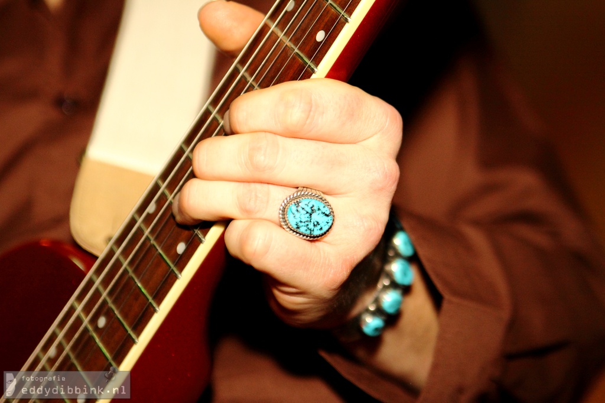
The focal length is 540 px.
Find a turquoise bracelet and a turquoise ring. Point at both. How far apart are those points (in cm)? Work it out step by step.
Turquoise bracelet: pixel (389, 283), depth ≈ 30.6 cm
Turquoise ring: pixel (306, 214), depth ≈ 20.4 cm
Offset across the image ≈ 6.3 cm
Depth offset = 30.6 − 20.4 = 10.2 cm
Straight-line distance = √(offset across the image² + depth offset²) = √(6.3² + 10.2²) = 12.0 cm
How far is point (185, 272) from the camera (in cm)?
21.8
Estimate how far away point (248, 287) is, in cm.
33.3
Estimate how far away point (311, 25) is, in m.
0.213
